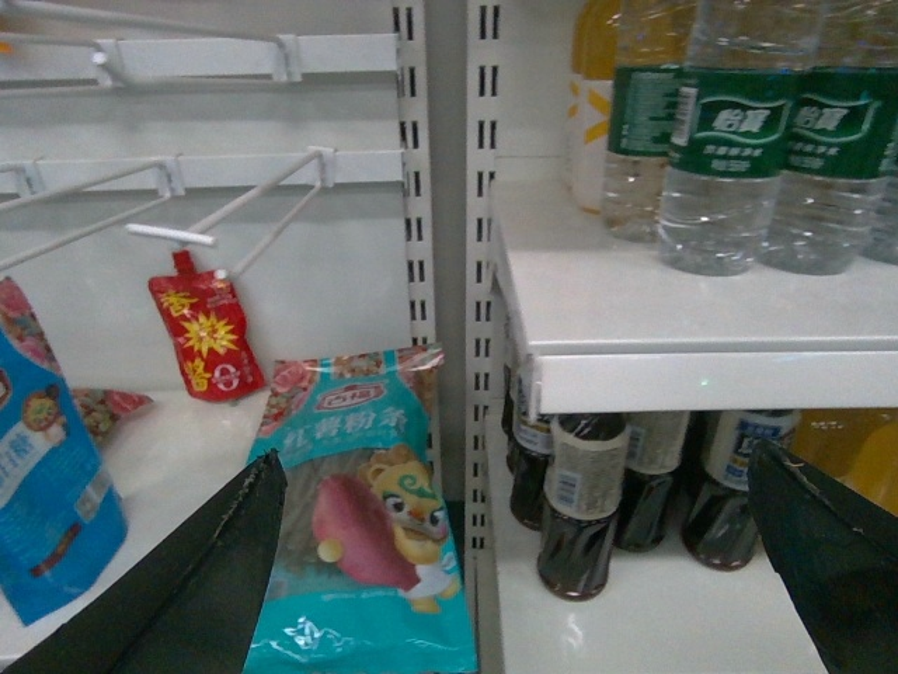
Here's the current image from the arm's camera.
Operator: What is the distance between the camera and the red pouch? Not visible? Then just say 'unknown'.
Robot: Depth: 0.634 metres.
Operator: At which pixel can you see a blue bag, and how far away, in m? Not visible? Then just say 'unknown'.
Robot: x=44, y=478, 0.417 metres
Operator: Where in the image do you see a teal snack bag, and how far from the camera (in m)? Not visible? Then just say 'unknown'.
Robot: x=365, y=518, 0.441 metres
